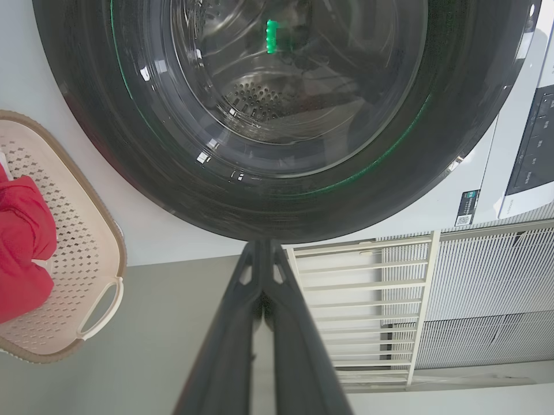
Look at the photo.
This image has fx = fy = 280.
What's the z-distance of the cream basket located at x=89, y=189 from the camera? A rough figure will do.
=> 431 millimetres.
Work out how far point x=75, y=171 is from point x=17, y=372. A rough figure will do.
=> 337 millimetres.
distance camera point x=216, y=161
A rough figure will do.
=> 426 millimetres.
From the camera, how far is point x=412, y=176? A rough figure will do.
=> 367 millimetres.
I'd like the distance from the camera to point x=145, y=259. A rough figure will do.
=> 516 millimetres.
Between the cream basket located at x=89, y=189 and point x=145, y=259, what's the distance? A rough figure will do.
=> 161 millimetres.
Estimate the distance from the camera to point x=75, y=171. A rough figure will do.
=> 412 millimetres.
I need to know: is point x=68, y=177 over 800 millimetres from the camera?
=> No.
